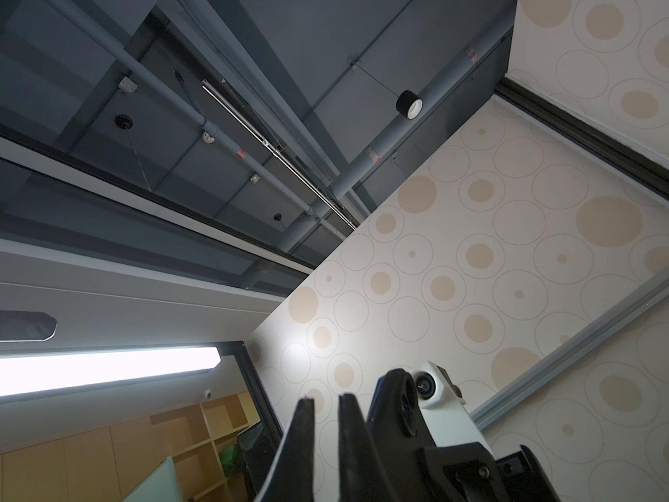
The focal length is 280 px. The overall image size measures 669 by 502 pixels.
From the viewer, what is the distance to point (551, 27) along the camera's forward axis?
556mm

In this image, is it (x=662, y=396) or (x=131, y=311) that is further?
(x=131, y=311)

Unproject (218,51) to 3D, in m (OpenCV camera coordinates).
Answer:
(-0.748, -1.208, 1.789)

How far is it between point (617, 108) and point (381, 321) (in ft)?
2.125

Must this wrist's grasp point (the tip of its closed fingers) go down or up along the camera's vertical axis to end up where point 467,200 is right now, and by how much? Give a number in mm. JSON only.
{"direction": "up", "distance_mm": 172}

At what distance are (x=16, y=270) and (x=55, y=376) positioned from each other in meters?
1.550

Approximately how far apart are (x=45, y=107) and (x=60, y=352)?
4.619ft

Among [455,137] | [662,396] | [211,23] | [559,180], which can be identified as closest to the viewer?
[662,396]

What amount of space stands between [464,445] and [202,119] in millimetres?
2050

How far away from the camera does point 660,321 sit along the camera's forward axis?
537mm

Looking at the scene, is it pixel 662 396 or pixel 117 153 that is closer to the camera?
pixel 662 396

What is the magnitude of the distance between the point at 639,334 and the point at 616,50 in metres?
0.485

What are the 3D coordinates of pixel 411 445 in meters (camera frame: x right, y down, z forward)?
(0.042, 0.100, 0.155)

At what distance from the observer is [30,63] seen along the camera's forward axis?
1157 mm

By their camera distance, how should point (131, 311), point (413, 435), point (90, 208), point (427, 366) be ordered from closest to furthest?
point (413, 435)
point (427, 366)
point (90, 208)
point (131, 311)

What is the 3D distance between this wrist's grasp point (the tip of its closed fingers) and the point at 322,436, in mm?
763

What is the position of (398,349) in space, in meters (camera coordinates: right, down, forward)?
(0.161, 0.232, 0.715)

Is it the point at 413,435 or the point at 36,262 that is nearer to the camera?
the point at 413,435

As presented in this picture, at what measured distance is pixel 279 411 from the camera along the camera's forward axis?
80.5cm

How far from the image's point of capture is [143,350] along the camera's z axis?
0.612m

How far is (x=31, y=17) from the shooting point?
107.5 cm

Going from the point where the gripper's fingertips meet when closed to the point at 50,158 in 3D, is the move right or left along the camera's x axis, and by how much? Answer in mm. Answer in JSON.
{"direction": "left", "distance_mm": 1237}

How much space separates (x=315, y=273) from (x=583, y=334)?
631 millimetres

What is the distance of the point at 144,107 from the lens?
1.918m

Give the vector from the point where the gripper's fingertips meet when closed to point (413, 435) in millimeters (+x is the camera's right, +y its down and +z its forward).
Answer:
(47, 48, 65)

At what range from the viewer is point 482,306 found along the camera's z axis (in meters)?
0.663

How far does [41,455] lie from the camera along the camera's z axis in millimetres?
2225
